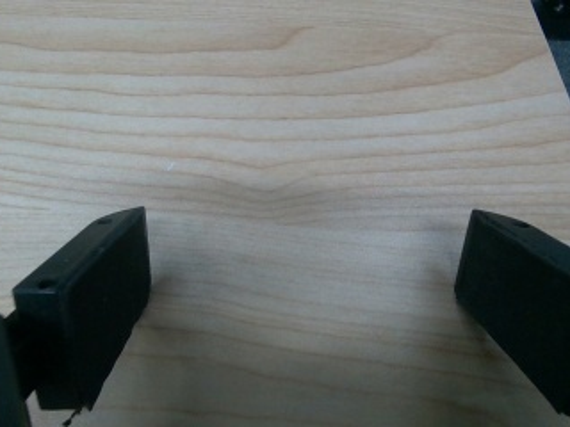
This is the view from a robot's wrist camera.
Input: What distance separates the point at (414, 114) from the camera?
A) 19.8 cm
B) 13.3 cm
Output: B) 13.3 cm
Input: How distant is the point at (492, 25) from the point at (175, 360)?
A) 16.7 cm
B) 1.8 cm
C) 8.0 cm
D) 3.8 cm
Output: A) 16.7 cm
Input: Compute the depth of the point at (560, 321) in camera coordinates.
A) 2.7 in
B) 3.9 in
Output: A) 2.7 in
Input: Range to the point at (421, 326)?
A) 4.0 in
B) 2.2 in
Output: A) 4.0 in
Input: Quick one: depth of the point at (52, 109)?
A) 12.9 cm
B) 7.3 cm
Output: A) 12.9 cm
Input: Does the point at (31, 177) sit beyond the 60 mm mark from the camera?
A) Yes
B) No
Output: A) Yes
